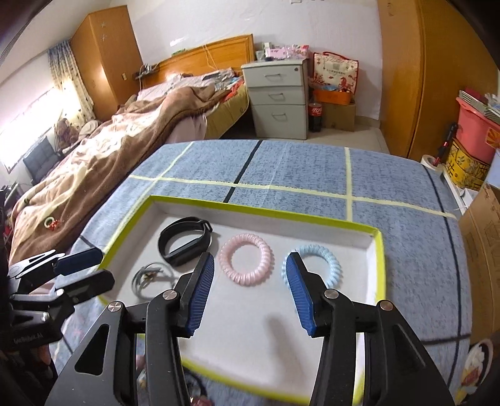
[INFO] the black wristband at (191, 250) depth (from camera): 19 cm
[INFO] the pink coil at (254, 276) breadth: 5 cm
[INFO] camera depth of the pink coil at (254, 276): 17 cm
